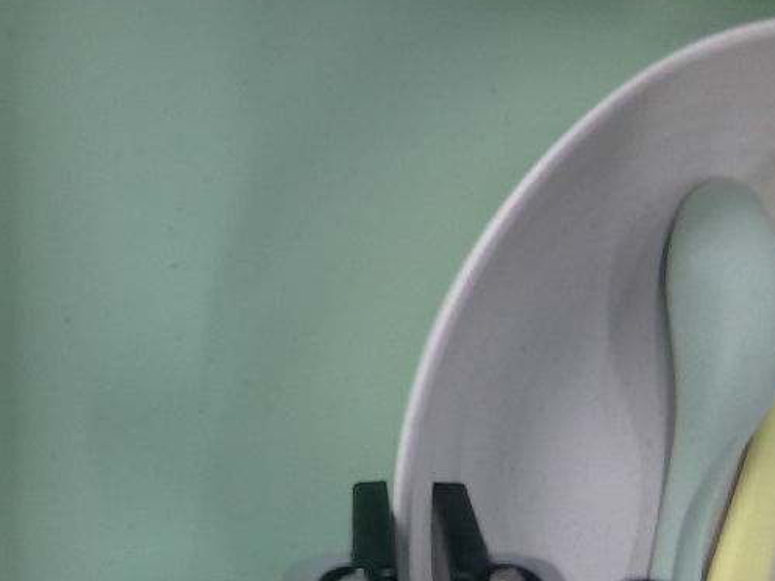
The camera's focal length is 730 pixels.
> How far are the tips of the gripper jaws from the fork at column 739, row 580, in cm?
10.9
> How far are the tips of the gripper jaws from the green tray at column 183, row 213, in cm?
8.4
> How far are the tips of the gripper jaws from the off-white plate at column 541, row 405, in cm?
5.2
